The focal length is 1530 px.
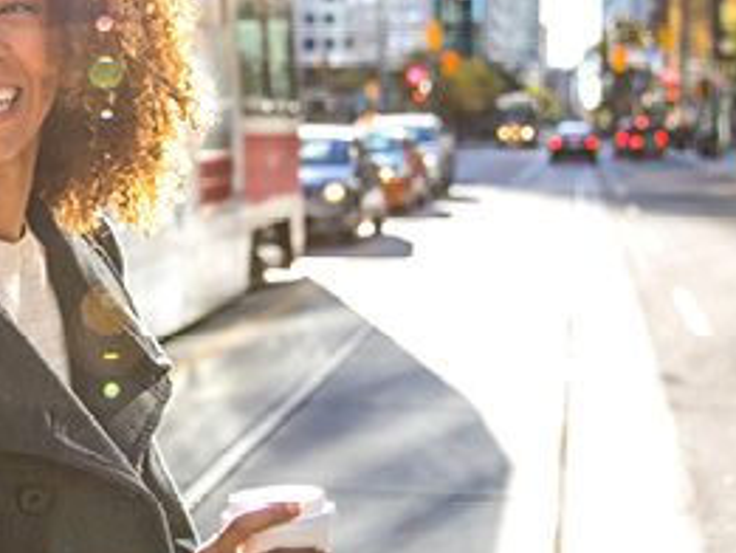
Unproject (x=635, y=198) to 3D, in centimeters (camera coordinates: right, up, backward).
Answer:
(575, 169, -3380)

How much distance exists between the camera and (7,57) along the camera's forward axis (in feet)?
6.28

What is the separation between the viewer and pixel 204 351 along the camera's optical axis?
11.5 meters

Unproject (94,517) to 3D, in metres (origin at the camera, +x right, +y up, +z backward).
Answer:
(-0.32, -0.28, -1.76)

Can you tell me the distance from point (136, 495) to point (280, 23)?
44.9 feet

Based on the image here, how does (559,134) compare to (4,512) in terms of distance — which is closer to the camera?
(4,512)

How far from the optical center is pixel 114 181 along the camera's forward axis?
91.9 inches

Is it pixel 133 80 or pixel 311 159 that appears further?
pixel 311 159

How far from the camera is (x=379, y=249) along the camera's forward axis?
2086cm

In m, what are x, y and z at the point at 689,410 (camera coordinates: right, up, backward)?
(1.93, -0.80, -9.55)

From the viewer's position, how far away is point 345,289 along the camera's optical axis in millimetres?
15683

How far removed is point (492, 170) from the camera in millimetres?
55380

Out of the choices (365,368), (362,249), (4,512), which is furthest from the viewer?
(362,249)

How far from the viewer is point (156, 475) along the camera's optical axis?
206 cm

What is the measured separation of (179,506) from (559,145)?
60976mm

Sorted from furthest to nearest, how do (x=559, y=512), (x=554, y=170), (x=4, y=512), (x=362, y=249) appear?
(x=554, y=170), (x=362, y=249), (x=559, y=512), (x=4, y=512)

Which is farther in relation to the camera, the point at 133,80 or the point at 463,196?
the point at 463,196

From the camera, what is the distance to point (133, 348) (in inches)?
79.1

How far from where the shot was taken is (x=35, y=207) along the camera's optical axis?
7.03 feet

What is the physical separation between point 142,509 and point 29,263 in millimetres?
410

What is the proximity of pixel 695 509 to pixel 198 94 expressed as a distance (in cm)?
518

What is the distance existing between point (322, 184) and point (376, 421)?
12.9m

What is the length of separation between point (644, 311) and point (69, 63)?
12538 mm
